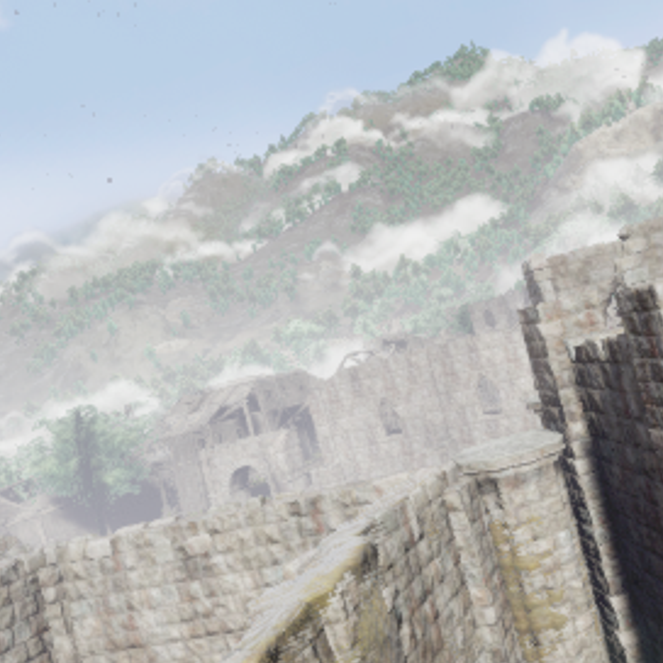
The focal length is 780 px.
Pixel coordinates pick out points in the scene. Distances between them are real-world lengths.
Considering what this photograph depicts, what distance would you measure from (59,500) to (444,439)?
45310 millimetres

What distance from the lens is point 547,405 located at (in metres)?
15.1

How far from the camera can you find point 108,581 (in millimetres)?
18188

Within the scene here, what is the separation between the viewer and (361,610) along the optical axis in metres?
9.98

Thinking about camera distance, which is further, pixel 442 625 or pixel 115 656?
pixel 115 656

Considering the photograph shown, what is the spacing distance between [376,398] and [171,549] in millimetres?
42486

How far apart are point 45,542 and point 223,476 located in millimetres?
24954

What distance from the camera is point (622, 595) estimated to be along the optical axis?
14.0 m

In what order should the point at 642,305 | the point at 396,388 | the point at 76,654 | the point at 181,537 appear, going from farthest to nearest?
the point at 396,388, the point at 76,654, the point at 181,537, the point at 642,305

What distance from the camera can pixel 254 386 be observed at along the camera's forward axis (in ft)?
256

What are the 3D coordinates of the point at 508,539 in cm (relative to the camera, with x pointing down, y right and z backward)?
(396, 338, -1446)

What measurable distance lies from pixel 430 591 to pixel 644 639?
469 cm

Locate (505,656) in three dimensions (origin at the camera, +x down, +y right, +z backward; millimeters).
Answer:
(5893, 3184, -13851)

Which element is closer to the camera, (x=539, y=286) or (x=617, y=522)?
(x=617, y=522)

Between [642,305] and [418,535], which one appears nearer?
[642,305]

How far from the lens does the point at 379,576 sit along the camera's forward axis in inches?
420

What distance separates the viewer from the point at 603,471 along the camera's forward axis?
13945 millimetres

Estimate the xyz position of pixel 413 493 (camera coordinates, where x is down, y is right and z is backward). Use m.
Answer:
(2.69, 1.41, -12.94)

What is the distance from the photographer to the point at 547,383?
14774mm

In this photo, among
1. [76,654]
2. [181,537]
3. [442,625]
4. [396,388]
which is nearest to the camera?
[442,625]

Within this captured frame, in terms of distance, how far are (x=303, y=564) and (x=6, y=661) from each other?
9.85m

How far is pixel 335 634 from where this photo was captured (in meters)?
9.68

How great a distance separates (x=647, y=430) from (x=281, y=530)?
772 cm
